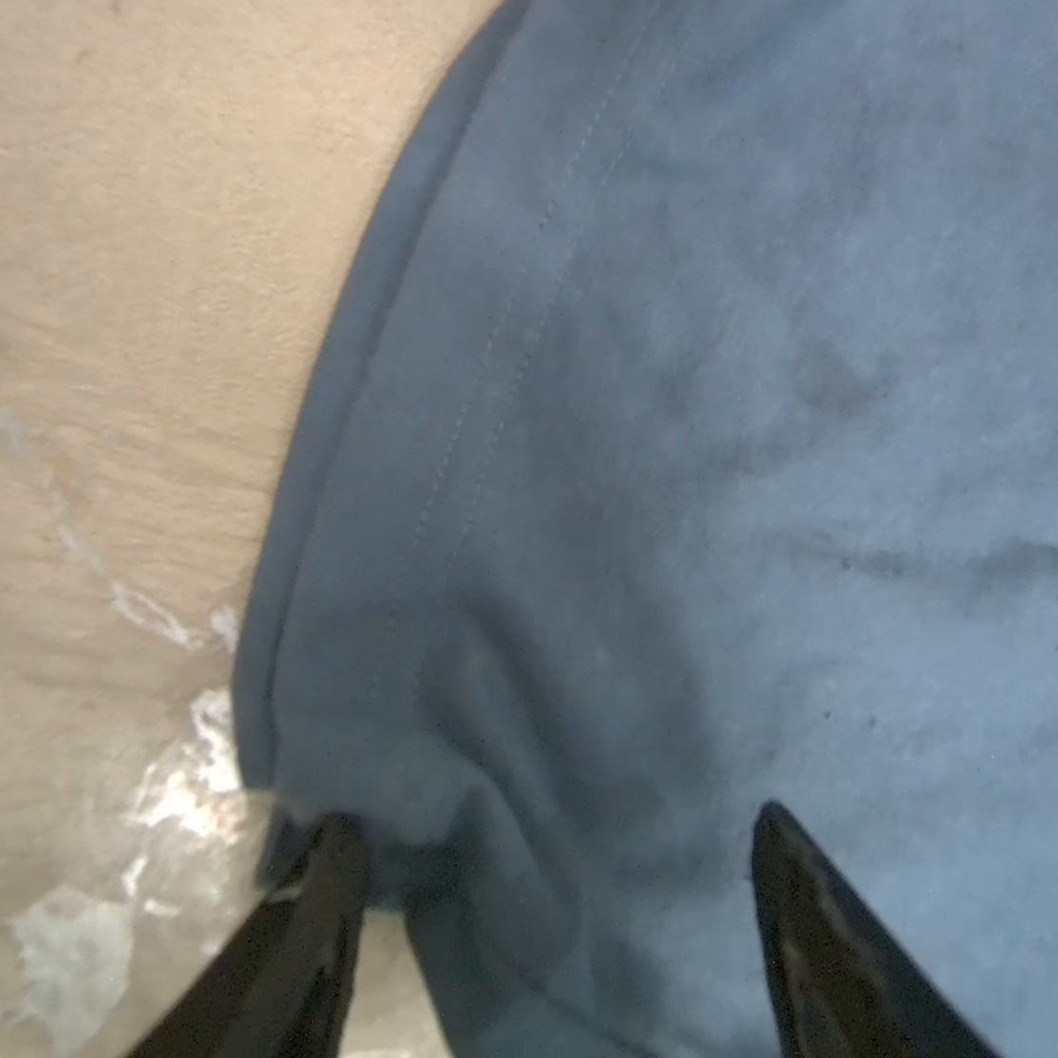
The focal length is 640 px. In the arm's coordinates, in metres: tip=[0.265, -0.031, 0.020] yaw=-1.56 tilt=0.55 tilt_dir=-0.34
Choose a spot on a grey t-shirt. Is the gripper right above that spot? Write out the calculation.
Grey t-shirt: pixel (904, 442)
Spot straight below the gripper: (551, 824)
Gap right in the picture ~ 0.063 m
Gap up in the picture ~ 0.055 m
Picture right, in the arm's axes = (cos(yaw), sin(yaw)) = (cos(-1.56), sin(-1.56)) = (0.011, -1.000)
Picture up, in the arm's axes = (-sin(yaw), cos(yaw)) = (1.000, 0.011)
Move = gap right * picture right + gap up * picture up = 0.063 * (0.011, -1.000) + 0.055 * (1.000, 0.011) = (0.056, -0.062) m
Target = tip + move = (0.265, -0.031) + (0.056, -0.062) = (0.321, -0.093) m
Distance to move = sqrt(0.056**2 + (-0.062)**2) = 0.084 m
Lined up (within 0.02 m)? 0.084 >= 0.02, so no
